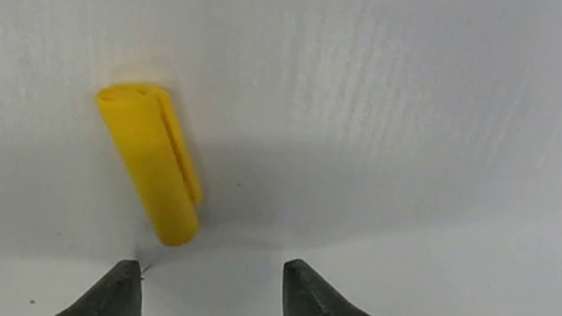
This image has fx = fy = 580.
- the yellow cap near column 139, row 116 L/R of the fingertips: Left
